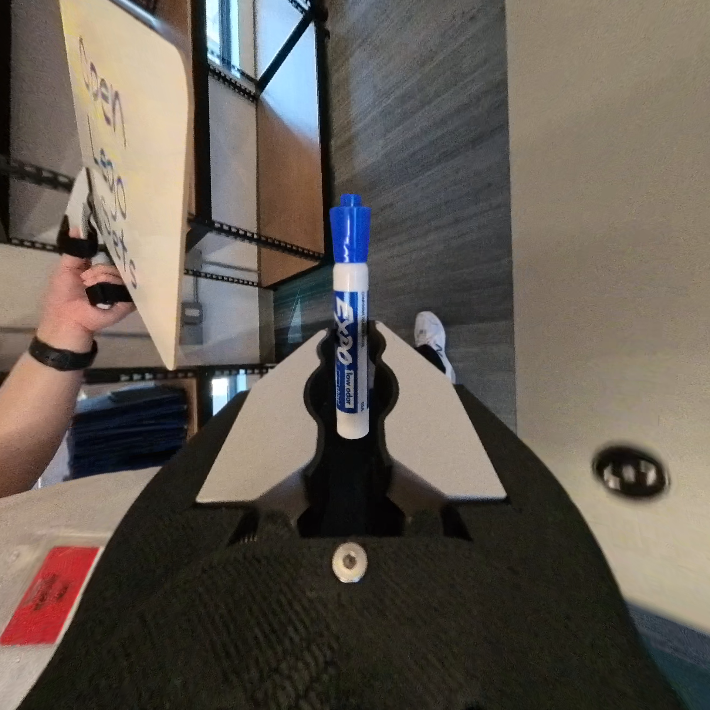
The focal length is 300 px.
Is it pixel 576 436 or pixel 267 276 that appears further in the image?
pixel 267 276

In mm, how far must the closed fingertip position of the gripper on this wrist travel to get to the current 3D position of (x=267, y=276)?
1799

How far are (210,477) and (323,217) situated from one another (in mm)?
1547

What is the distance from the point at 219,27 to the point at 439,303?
7.484ft

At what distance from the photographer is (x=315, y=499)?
3.04 inches

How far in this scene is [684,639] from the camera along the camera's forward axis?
659 millimetres

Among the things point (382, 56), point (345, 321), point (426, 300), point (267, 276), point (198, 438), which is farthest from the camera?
point (267, 276)

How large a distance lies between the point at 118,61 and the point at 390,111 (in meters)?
1.39

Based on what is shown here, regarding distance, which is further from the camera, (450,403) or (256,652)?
(450,403)

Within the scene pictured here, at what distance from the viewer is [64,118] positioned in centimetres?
127.7

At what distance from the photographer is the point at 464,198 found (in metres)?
1.03

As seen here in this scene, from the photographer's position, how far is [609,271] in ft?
0.62

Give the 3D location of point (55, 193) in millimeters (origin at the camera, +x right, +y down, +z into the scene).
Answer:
(-1257, -679, 1249)

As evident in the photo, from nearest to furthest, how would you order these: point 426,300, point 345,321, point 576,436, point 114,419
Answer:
point 345,321, point 576,436, point 114,419, point 426,300

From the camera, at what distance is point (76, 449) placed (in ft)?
2.80

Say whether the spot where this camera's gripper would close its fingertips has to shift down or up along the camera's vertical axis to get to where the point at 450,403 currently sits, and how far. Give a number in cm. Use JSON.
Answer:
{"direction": "down", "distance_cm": 2.8}

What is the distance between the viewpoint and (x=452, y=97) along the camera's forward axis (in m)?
1.06

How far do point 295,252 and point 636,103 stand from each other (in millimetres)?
1264

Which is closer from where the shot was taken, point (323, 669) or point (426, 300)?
point (323, 669)

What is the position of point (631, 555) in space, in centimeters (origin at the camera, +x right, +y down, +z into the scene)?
(17.0, 12.4, 18.3)

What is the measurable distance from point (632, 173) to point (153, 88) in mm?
285

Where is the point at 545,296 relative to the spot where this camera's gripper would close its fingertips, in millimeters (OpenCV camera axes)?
(140, -29, 62)

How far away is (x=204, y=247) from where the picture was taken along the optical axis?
1.66m

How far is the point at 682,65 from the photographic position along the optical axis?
167mm

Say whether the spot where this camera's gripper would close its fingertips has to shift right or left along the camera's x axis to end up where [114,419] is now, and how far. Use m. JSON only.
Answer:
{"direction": "left", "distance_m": 0.732}

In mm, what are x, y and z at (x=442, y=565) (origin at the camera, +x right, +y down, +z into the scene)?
(15, 35, 50)

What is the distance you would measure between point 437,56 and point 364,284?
57.90 inches
